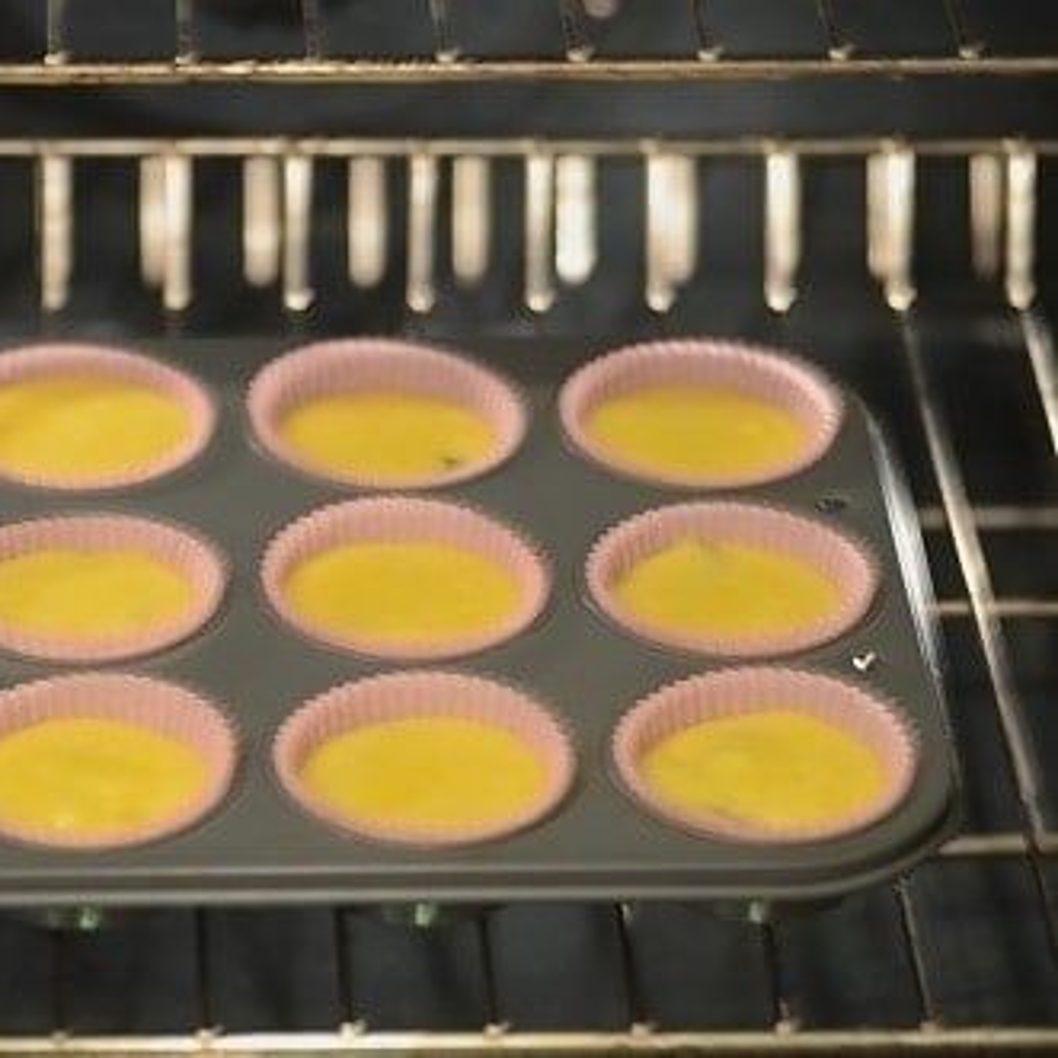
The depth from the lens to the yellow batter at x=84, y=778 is 1.24m.
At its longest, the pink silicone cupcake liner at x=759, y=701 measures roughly 0.07m.
